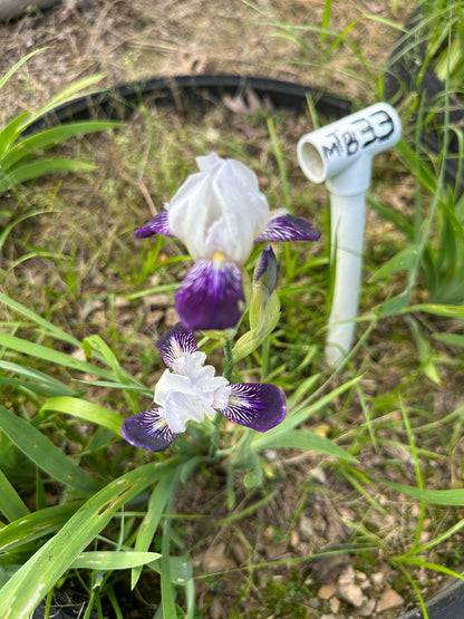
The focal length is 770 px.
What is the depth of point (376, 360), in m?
0.809
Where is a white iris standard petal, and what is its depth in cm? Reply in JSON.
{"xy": [219, 210], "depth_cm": 43.4}
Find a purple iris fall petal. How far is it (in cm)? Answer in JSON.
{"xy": [211, 296], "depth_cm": 41.9}
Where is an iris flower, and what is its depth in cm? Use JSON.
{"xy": [220, 238], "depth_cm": 42.3}
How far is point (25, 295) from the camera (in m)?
0.854
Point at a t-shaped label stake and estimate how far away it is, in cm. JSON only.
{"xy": [347, 203], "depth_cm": 66.5}
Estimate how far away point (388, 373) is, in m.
0.799
